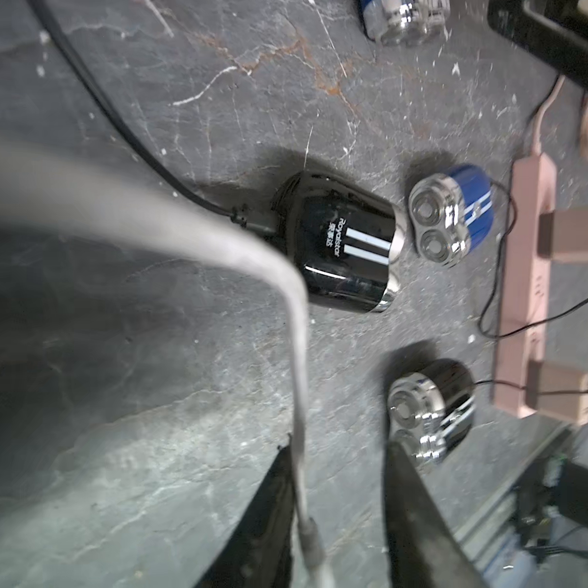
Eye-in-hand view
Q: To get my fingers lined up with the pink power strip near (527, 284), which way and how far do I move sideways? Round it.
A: I'd say 17 centimetres to the right.
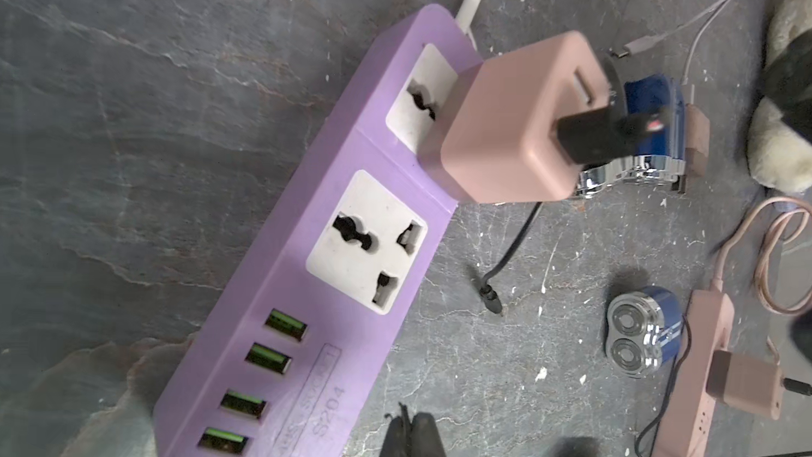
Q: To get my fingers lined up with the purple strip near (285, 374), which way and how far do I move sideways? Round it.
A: I'd say 4 centimetres to the left.
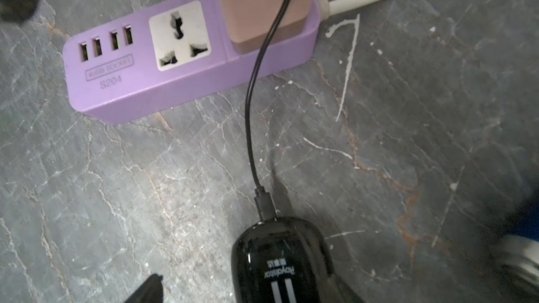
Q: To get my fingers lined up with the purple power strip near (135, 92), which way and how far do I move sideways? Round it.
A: I'd say 7 centimetres to the left.
